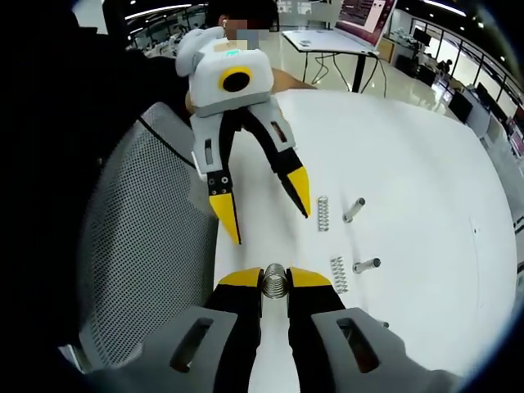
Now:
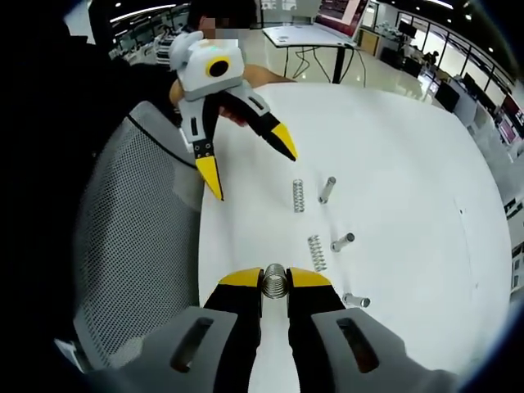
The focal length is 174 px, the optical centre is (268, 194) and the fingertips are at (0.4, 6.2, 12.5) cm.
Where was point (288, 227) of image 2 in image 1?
[311, 246]
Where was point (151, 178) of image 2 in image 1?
[166, 188]
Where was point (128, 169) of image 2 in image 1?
[139, 178]
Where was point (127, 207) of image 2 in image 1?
[136, 216]
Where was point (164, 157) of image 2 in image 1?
[180, 165]
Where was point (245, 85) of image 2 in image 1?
[272, 103]
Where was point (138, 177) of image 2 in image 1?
[151, 186]
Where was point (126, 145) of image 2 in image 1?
[138, 151]
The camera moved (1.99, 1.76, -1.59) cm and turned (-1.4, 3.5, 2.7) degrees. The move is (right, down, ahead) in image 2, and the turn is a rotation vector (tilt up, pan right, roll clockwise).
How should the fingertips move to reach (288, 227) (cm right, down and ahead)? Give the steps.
Match in image 1: (311, 246)
Lens distortion: too large to triangulate
Estimated depth ≈ 25.4 cm
Right of the camera = (x - centre x) · depth / focal length = (288 - 268) · 25.4 / 174 = 2.9 cm
Down from the camera = (y - centre y) · depth / focal length = (227 - 194) · 25.4 / 174 = 4.8 cm
Offset = (right, down, depth) - fingertips = (2.9, 4.8, 25.4) - (0.4, 6.2, 12.5) = (2.5, -1.4, 12.9) cm
Between the fingers? no
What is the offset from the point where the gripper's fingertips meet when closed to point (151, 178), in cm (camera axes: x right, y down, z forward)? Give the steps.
Match in image 1: (166, 188)
Lens distortion: too large to triangulate
Estimated depth ≈ 22.0 cm
Right of the camera ≈ -17.7 cm
Down from the camera ≈ -2.4 cm
Offset = (right, down, depth) - fingertips = (-17.7, -2.4, 22.0) - (0.4, 6.2, 12.5) = (-18.1, -8.6, 9.5) cm
Between the fingers? no
